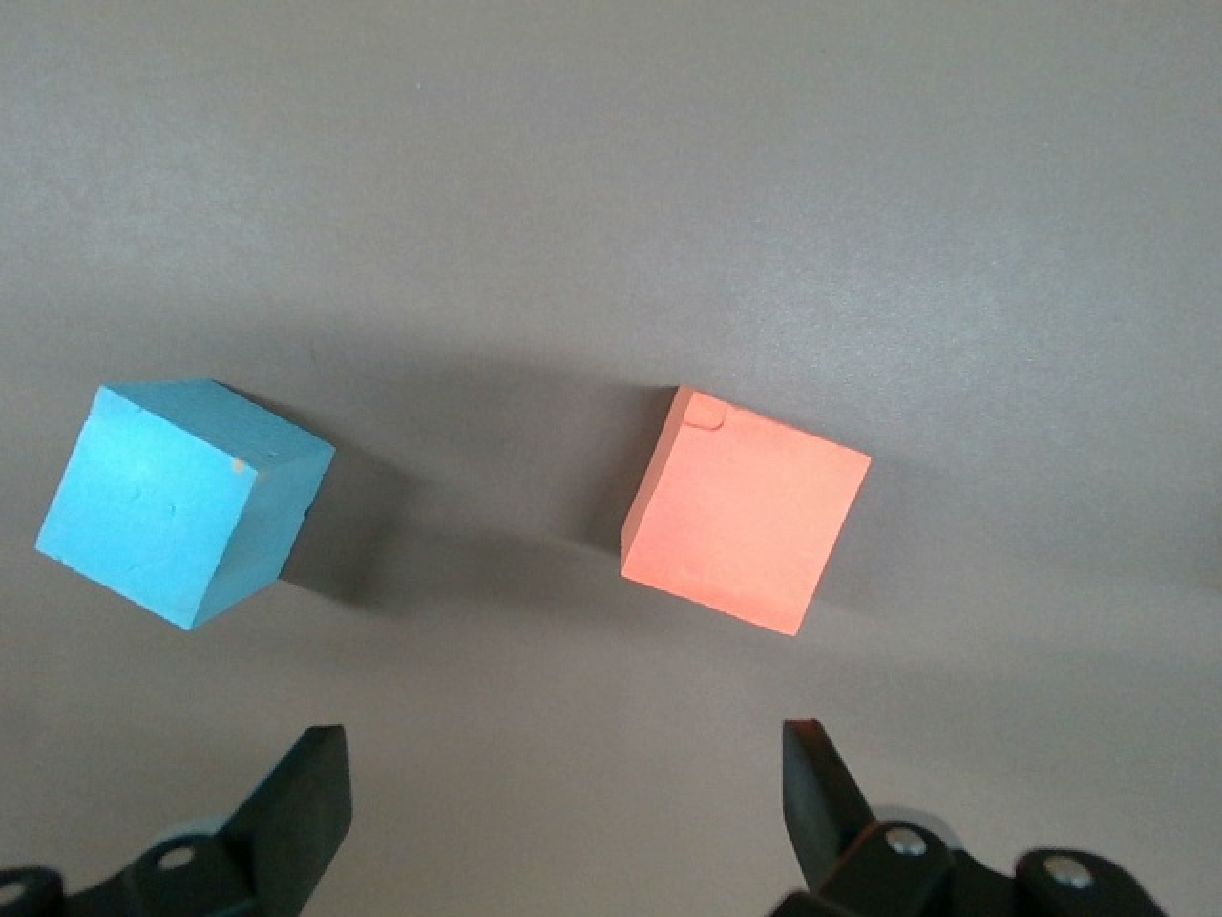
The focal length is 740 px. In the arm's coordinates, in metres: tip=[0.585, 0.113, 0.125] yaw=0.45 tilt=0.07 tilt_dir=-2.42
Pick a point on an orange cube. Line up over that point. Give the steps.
Orange cube: at (747, 514)
Going straight down, the gripper lands at: (607, 568)
Offset right in the picture: about 0.047 m
Offset up in the picture: about 0.034 m
Picture right, in the arm's axes = (cos(yaw), sin(yaw)) = (cos(0.45), sin(0.45)) = (0.900, 0.435)
Picture up, in the arm's axes = (-sin(yaw), cos(yaw)) = (-0.435, 0.900)
Move = offset right * picture right + offset up * picture up = 0.047 * (0.900, 0.435) + 0.034 * (-0.435, 0.900) = (0.028, 0.051) m
New position = tip + move = (0.585, 0.113) + (0.028, 0.051) = (0.613, 0.164) m
Length of the move = sqrt(0.028^2 + 0.051^2) = 0.058 m
Lined up to begin with (within 0.02 m)? 0.058 >= 0.02, so no
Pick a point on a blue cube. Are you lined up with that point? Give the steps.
Blue cube: at (180, 499)
Going straight down, the gripper lands at: (607, 568)
Offset right in the picture: about -0.133 m
Offset up in the picture: about 0.039 m
Picture right, in the arm's axes = (cos(yaw), sin(yaw)) = (cos(0.45), sin(0.45)) = (0.900, 0.435)
Picture up, in the arm's axes = (-sin(yaw), cos(yaw)) = (-0.435, 0.900)
Move = offset right * picture right + offset up * picture up = -0.133 * (0.900, 0.435) + 0.039 * (-0.435, 0.900) = (-0.137, -0.023) m
New position = tip + move = (0.585, 0.113) + (-0.137, -0.023) = (0.448, 0.090) m
Length of the move = sqrt((-0.137)^2 + (-0.023)^2) = 0.139 m
Lined up (within 0.02 m)? 0.139 >= 0.02, so no
